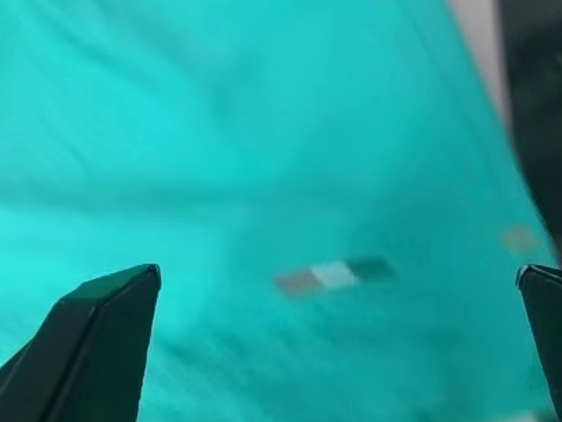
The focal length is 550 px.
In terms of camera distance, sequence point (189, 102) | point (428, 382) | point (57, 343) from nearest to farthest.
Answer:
point (57, 343) → point (428, 382) → point (189, 102)

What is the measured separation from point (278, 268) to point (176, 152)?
0.057m

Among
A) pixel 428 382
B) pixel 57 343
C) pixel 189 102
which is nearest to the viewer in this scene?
pixel 57 343

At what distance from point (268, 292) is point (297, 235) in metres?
0.020

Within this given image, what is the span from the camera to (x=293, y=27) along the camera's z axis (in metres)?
0.199

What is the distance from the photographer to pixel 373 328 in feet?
0.533

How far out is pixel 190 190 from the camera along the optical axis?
186 millimetres

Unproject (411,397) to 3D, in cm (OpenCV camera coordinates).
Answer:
(3.8, 5.5, 15.5)

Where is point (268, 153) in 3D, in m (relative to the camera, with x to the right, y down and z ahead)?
(-0.004, -0.019, 0.187)

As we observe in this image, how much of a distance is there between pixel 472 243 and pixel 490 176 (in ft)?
0.072

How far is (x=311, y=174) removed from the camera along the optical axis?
0.597ft

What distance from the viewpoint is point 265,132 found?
0.623 feet

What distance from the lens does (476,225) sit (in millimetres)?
164

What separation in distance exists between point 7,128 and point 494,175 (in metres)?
0.173

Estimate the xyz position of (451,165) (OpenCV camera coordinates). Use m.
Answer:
(0.053, -0.014, 0.173)

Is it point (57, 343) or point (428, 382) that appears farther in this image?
point (428, 382)

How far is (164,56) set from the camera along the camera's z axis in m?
0.205

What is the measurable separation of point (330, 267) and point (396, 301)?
0.023 m

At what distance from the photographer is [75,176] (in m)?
0.196

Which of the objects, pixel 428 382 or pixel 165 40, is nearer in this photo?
pixel 428 382

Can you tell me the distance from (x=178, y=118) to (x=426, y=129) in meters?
0.086

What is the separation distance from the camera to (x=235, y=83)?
0.197m
